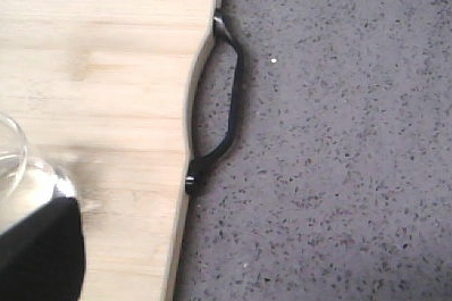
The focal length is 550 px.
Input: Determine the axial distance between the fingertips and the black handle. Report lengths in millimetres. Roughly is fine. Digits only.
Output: 153
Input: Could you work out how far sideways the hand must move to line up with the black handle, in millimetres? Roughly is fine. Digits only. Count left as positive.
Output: +49
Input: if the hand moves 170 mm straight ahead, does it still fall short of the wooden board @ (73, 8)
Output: Yep.
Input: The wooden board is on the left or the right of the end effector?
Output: left
